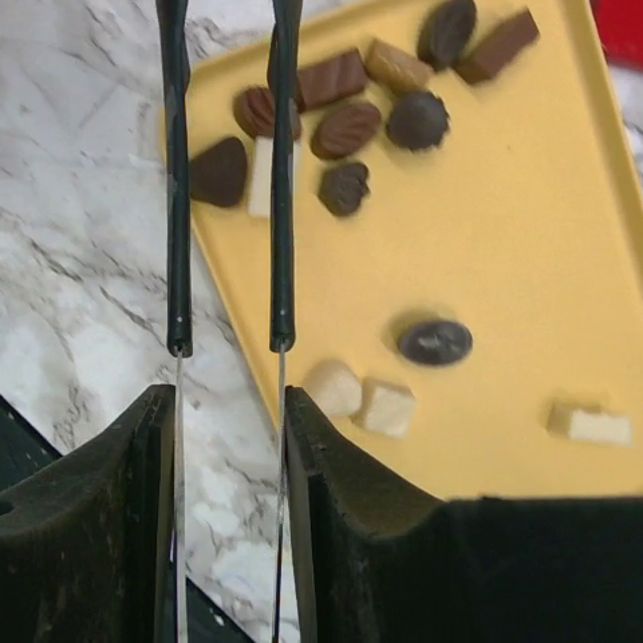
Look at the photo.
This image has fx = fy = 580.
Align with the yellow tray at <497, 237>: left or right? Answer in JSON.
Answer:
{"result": "right"}
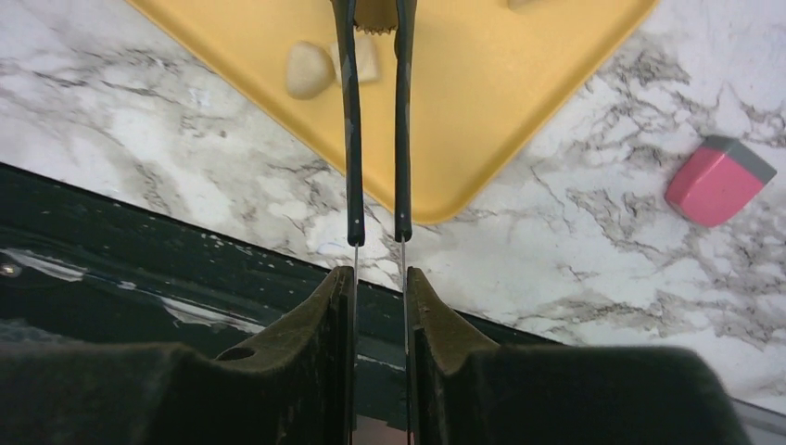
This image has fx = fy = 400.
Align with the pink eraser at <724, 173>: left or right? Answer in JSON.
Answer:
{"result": "right"}
